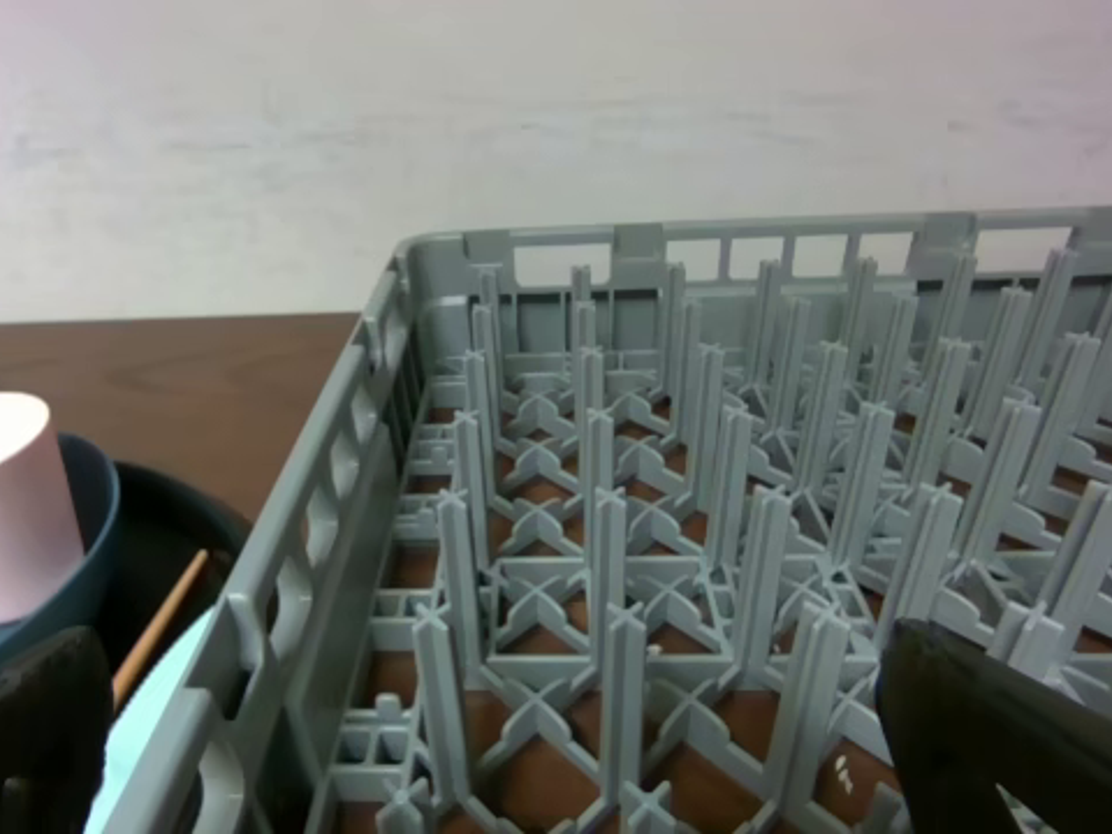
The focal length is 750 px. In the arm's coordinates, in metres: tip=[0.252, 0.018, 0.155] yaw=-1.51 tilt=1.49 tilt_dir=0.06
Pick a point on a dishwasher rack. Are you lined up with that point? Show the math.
Dishwasher rack: pixel (527, 258)
Spot straight below the gripper: below the image
Offset right in the image ≈ 0.012 m
Offset up in the image ≈ 0.415 m
Image right, in the arm's axes = (cos(yaw), sin(yaw)) = (cos(-1.51), sin(-1.51)) = (0.061, -0.998)
Image up, in the arm's axes = (-sin(yaw), cos(yaw)) = (0.998, 0.061)
Move = offset right × image right + offset up × image up = 0.012 × (0.061, -0.998) + 0.415 × (0.998, 0.061) = (0.415, 0.013) m
Target = tip + move = (0.252, 0.018) + (0.415, 0.013) = (0.667, 0.031) m
Distance to move = √(0.415² + 0.013²) = 0.415 m
Lined up (within 0.02 m)? 0.415 ≥ 0.02, so no
